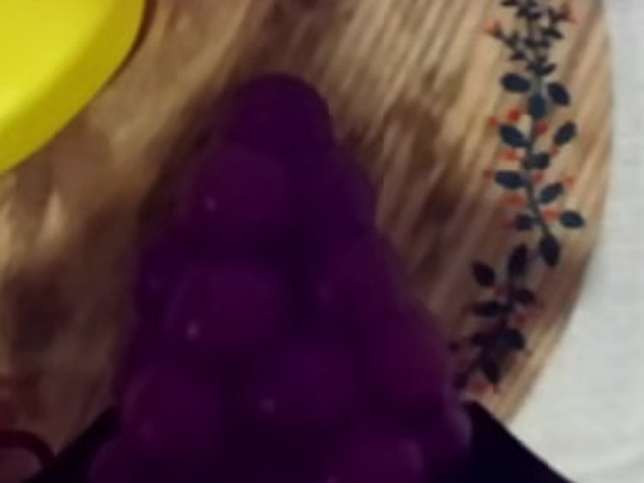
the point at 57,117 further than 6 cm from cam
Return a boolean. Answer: true
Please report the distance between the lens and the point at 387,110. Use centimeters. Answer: 15.8
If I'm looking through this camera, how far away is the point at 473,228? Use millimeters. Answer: 165
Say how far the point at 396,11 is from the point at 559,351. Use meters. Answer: 0.106
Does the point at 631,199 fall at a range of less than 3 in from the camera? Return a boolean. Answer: false
